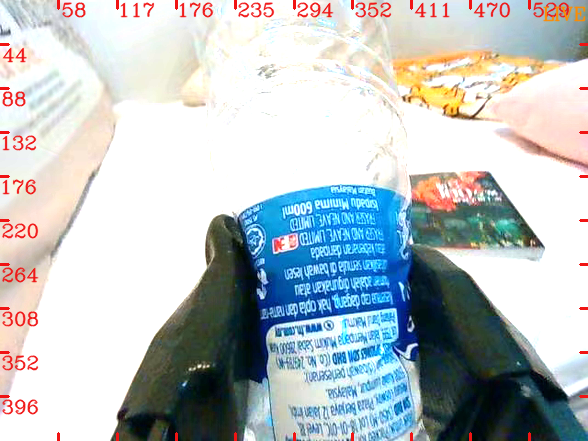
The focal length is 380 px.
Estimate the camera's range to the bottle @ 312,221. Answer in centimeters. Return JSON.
{"result_cm": 7.2}
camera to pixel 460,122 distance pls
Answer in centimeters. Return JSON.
{"result_cm": 84.6}
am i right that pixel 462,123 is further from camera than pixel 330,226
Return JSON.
{"result": true}
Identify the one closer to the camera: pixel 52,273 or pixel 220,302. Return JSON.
{"result": "pixel 220,302"}
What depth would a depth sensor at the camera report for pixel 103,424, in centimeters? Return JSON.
{"result_cm": 27.4}
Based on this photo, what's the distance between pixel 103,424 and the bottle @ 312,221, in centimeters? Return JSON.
{"result_cm": 29.1}
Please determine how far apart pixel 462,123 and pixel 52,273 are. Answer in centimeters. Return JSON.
{"result_cm": 82.0}
